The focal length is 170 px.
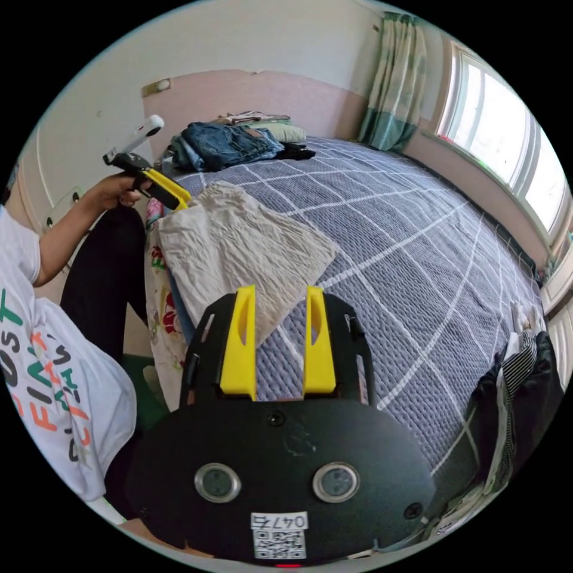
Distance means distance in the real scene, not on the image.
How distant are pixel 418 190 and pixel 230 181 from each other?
84.0 centimetres

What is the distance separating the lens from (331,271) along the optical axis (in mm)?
266

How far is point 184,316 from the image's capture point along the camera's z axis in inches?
7.89

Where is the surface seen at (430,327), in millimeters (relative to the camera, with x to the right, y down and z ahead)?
(250, 64, 229)

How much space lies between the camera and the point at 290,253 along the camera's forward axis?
0.252 meters

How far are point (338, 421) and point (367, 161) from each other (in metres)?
1.130

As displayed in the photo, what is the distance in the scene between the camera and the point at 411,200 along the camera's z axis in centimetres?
49.8

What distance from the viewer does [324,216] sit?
13.92 inches

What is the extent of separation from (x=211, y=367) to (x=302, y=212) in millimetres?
361

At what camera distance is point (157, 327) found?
0.670 ft

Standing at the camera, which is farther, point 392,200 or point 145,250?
point 392,200

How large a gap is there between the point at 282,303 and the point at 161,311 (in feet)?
0.613

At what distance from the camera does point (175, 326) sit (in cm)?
20.3

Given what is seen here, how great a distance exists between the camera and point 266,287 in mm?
214

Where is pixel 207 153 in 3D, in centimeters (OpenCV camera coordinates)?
(-28.2, -47.5, 42.5)

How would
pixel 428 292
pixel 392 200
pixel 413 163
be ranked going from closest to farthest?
pixel 428 292 < pixel 392 200 < pixel 413 163

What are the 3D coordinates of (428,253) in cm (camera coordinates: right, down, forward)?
(35.8, -9.5, 33.7)

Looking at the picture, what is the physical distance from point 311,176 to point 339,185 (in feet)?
0.311

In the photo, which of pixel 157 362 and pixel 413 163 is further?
pixel 413 163

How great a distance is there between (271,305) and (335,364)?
0.468 feet

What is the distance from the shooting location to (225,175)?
448 mm

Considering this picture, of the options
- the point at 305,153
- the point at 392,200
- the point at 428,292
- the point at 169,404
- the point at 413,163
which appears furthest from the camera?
the point at 413,163

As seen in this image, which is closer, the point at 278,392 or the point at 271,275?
the point at 278,392
